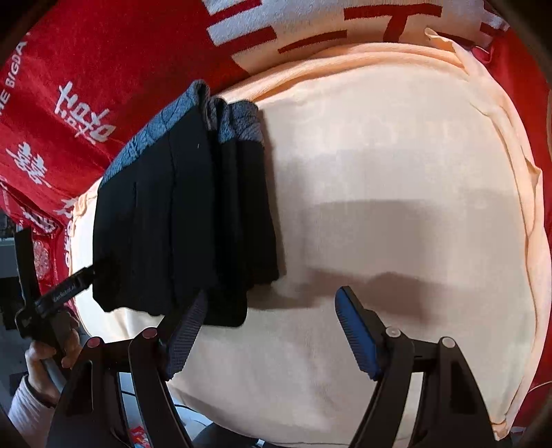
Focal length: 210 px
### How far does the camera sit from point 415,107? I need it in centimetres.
about 12.7 cm

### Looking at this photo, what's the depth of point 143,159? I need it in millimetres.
about 172 mm

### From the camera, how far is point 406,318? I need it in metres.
about 0.129 m

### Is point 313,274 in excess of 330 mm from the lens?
no

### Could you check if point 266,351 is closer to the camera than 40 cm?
yes

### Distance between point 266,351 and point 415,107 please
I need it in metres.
about 0.259 m

